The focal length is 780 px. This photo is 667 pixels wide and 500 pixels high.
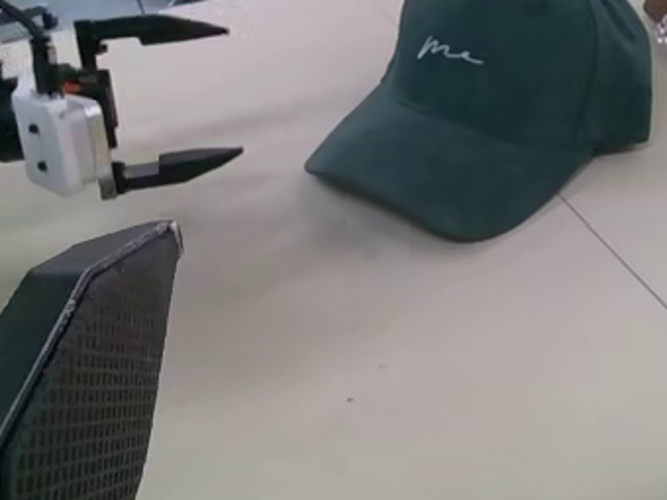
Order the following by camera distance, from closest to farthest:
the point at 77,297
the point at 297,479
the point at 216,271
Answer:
1. the point at 77,297
2. the point at 297,479
3. the point at 216,271

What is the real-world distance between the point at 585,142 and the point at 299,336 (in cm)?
23.7

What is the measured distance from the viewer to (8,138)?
40.5 centimetres

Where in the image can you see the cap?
(507, 95)

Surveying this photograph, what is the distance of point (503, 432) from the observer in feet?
1.204

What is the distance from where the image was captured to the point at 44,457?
0.215 feet

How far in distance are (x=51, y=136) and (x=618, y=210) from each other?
1.098ft

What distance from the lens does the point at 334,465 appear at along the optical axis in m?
0.359

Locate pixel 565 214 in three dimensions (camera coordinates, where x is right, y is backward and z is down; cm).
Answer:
(14.5, -48.4, -2.3)

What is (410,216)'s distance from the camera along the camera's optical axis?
1.523 ft

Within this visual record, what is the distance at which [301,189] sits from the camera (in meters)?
0.518

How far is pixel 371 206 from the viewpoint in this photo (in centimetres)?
49.9

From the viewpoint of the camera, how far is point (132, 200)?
0.512 meters

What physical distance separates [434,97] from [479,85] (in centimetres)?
2.9

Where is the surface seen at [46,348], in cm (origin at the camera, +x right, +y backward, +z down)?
(-2.5, -6.8, 0.8)

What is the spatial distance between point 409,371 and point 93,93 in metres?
0.219

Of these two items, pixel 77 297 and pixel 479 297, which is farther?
pixel 479 297
